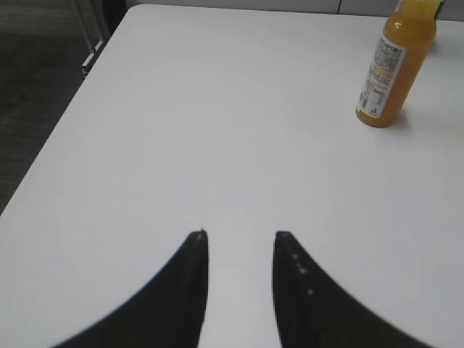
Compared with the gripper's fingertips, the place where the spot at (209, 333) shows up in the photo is lower.
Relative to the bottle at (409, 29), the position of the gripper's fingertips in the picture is lower.
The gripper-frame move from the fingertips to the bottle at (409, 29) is 7 in to the right, 3 in up and 12 in forward.
